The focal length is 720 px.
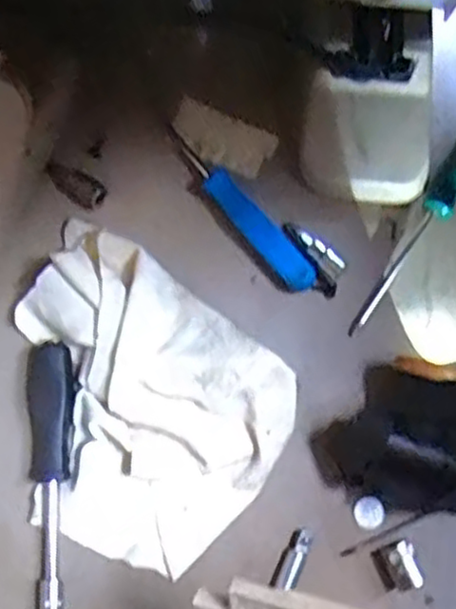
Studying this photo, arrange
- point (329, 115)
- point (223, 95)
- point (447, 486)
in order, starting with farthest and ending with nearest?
1. point (223, 95)
2. point (329, 115)
3. point (447, 486)

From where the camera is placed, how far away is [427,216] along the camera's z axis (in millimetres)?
478

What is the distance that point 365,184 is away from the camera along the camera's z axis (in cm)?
46.9

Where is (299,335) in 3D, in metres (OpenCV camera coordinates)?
(0.047, 0.020, 0.470)

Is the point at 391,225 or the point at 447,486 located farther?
the point at 391,225

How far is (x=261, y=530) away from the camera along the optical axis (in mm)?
444

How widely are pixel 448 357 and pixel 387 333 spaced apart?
42 mm

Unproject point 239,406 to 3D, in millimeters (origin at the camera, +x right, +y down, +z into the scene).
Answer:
(7, 60, 429)

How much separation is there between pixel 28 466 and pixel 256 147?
254mm

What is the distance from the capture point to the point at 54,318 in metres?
0.460

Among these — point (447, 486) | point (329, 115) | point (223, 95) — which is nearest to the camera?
point (447, 486)

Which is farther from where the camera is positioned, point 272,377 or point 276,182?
point 276,182

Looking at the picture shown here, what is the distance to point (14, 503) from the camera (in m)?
0.456

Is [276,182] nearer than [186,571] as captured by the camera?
No

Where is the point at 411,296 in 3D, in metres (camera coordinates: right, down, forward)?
(0.120, -0.005, 0.467)

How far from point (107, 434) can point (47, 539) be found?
69 mm

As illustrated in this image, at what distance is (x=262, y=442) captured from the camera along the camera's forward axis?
1.426 ft

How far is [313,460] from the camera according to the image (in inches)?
17.86

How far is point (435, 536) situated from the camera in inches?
17.14

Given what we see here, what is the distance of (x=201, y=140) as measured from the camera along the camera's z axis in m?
0.491

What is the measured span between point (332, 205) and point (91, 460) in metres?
0.227

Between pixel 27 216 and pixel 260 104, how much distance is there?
0.244 m

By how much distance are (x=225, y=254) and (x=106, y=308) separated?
91 millimetres
